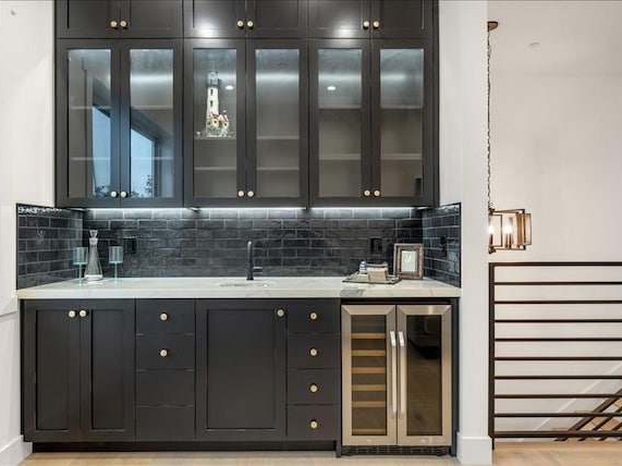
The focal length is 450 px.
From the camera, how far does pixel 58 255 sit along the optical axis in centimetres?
277

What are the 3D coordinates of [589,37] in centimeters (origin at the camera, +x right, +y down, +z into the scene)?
(210, -147, 348)

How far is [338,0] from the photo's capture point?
9.15 feet

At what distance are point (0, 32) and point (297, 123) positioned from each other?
1.63 metres

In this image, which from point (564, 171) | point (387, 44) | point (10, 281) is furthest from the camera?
point (564, 171)

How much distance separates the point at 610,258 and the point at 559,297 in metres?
0.59

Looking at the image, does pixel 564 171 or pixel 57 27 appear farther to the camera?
pixel 564 171

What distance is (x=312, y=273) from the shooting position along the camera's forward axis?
3140 mm

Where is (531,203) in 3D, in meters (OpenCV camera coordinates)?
(2.00, -0.27, 4.19)

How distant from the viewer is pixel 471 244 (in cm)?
245

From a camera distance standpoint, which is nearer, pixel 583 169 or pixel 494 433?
pixel 494 433

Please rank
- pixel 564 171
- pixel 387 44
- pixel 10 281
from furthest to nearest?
pixel 564 171 → pixel 387 44 → pixel 10 281

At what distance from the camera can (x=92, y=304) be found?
2422mm

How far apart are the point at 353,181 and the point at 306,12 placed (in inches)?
42.2

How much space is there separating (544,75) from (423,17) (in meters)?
2.00

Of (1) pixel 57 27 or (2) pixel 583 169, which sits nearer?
(1) pixel 57 27

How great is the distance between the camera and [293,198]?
2.79m

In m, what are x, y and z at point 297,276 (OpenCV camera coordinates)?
(-0.09, 0.30, 3.14)

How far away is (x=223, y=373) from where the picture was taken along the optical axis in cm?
245

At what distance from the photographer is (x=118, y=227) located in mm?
3103

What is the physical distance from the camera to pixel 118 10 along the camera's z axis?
273 centimetres

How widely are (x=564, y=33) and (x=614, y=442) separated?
2.80 metres

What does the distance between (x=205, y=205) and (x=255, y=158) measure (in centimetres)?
42
